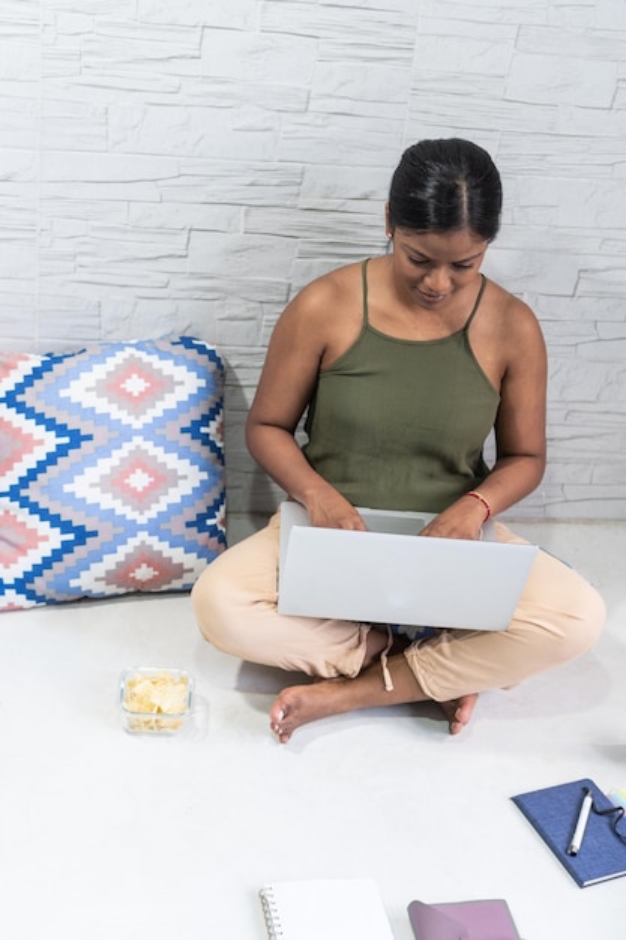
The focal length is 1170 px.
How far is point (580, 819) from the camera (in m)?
1.72
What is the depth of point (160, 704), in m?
1.83
